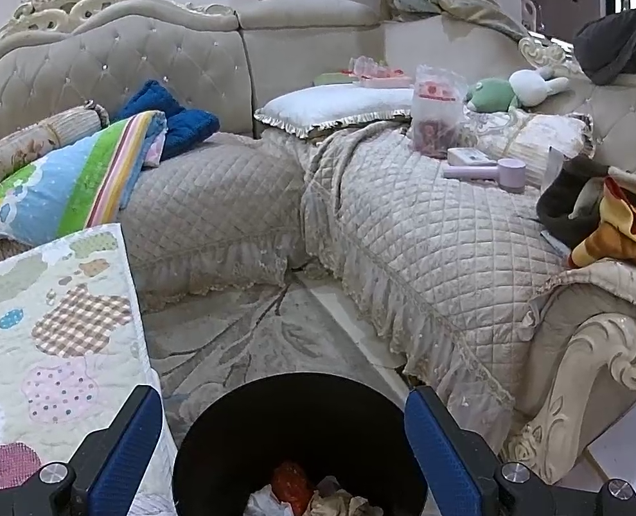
dist pixel <604, 284> to pixel <159, 450> (centimetres) = 53.3
farther of pixel <10, 88> and pixel <3, 176> = pixel <10, 88>
camera depth of pixel <159, 450> (centimetres) = 27.1
pixel <604, 284> camera range (centimetres) = 41.4
sensor-to-pixel <603, 439> distance (centimetres) = 54.5
